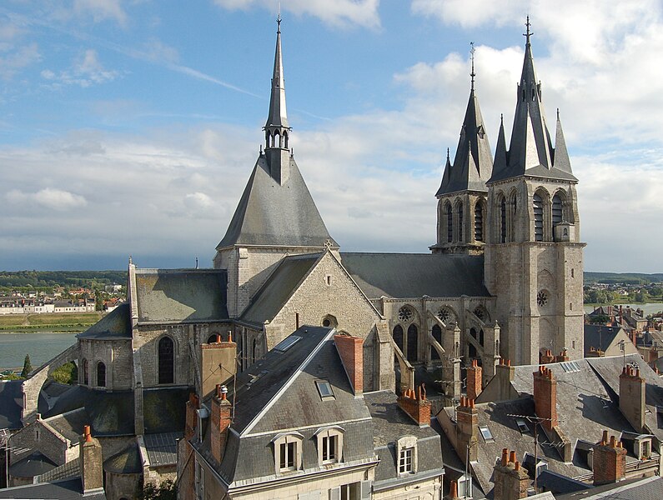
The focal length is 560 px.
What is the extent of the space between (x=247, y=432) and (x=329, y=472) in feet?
6.96

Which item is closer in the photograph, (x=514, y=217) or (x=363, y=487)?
(x=363, y=487)

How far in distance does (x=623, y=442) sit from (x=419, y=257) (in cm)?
1667

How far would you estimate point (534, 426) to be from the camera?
1802 cm

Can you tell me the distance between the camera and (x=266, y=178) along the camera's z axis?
2888 centimetres

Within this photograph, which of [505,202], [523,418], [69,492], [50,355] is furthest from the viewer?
[50,355]

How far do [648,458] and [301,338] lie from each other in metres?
12.4

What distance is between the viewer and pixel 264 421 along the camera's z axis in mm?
12477

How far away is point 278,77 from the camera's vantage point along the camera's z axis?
30.1 meters

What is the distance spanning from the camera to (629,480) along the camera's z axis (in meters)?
15.9

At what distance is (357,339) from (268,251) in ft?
46.0

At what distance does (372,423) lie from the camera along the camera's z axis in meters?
14.2

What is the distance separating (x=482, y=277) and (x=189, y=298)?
17.9m

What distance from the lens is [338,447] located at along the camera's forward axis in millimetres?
12906

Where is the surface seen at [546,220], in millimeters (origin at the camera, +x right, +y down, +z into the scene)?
(12719, -1750, 33188)

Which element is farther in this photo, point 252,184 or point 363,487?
point 252,184

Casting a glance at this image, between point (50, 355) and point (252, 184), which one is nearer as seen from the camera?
point (252, 184)

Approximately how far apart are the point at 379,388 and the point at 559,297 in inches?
604

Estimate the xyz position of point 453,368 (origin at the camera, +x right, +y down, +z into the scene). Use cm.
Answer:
(617, 602, 2844)

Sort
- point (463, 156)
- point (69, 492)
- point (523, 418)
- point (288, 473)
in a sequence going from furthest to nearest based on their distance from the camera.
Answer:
point (463, 156) → point (523, 418) → point (69, 492) → point (288, 473)

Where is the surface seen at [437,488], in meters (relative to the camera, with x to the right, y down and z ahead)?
(2.73, 6.17, 14.49)

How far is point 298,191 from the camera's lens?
96.6 ft

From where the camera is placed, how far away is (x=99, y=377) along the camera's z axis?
2536cm
